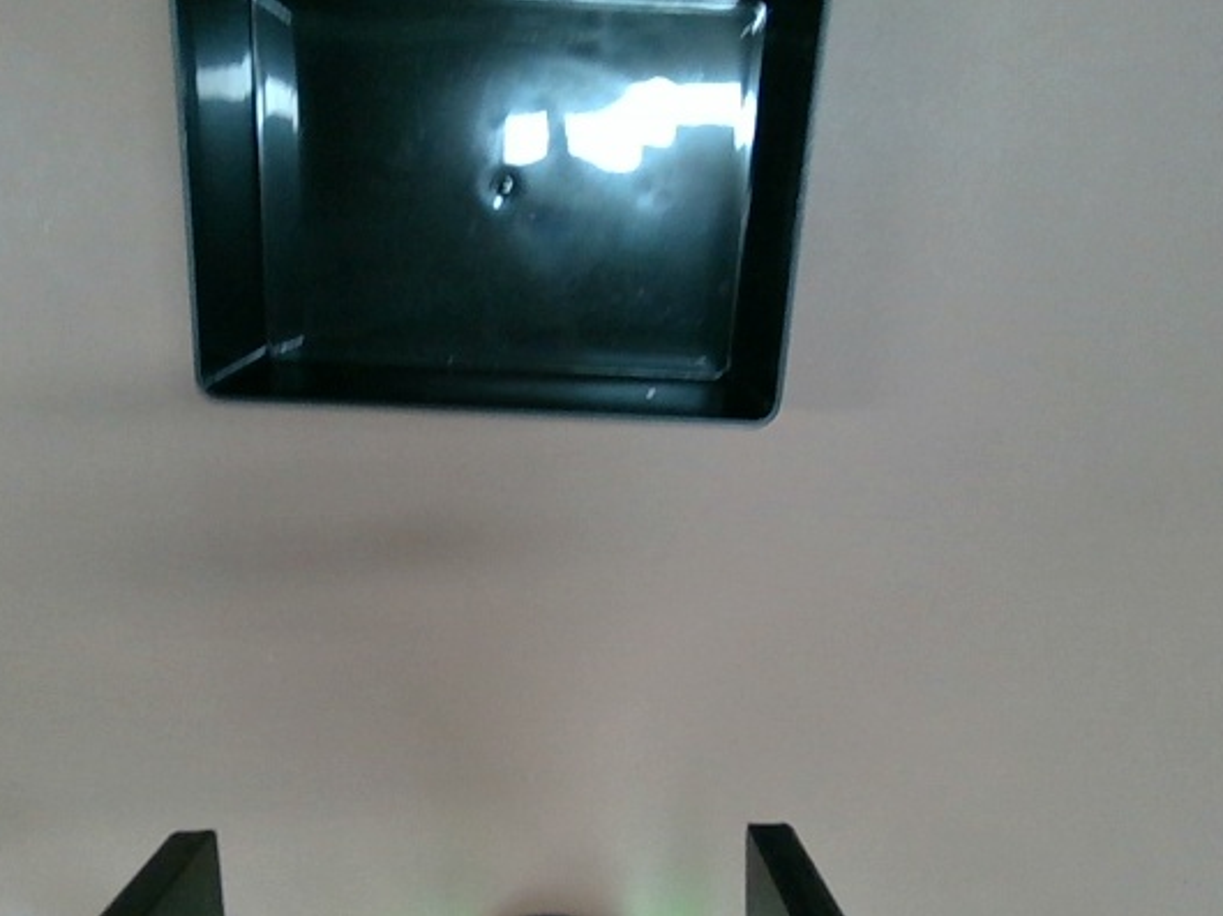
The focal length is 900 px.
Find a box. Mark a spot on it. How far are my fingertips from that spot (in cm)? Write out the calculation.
Where the fingertips would meet: at (484, 843), depth ≈ 16.4 cm
Box: at (490, 386), depth ≈ 56.9 cm
Forward = object depth − fingertip depth = 56.9 − 16.4 = 40.5 cm
Right of the fingertips ≈ -2.3 cm
Down from the fingertips ≈ -14.3 cm
Distance = √(forward² + right² + down²) = √(40.5² + (-2.3)² + (-14.3)²) = 43.0 cm
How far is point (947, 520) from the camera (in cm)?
60.8
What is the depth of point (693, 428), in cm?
59.5
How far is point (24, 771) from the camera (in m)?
0.695
